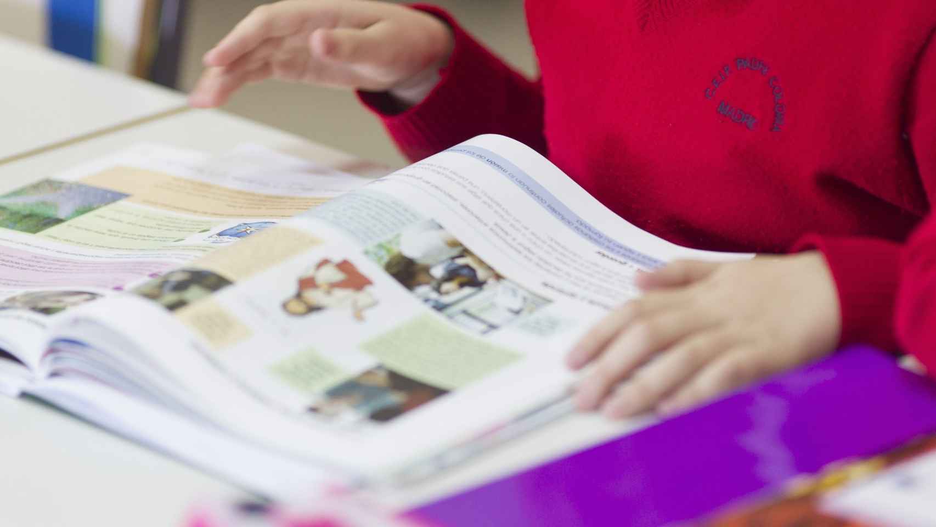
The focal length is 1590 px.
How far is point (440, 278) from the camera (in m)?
0.720
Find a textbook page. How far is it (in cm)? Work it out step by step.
Location: (388, 309)
Opposite edges: (56, 332), (726, 257)
Span in pixels = sqrt((726 - 56)^2 + (332 - 257)^2) = 674 px
Actual span: about 29.0 cm
Distance = focal length * actual span / span in pixels = 1590 * 29.0 / 674 = 68.4 cm
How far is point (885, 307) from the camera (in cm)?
67.5
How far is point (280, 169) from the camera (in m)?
0.959
